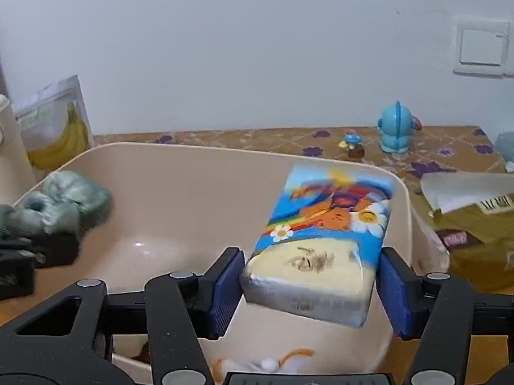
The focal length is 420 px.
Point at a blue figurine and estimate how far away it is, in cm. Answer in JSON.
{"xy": [398, 123], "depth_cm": 54.5}
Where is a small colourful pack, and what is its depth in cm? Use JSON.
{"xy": [313, 263], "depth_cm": 12.4}
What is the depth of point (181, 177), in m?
0.366
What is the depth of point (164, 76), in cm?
61.9
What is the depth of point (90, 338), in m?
0.066
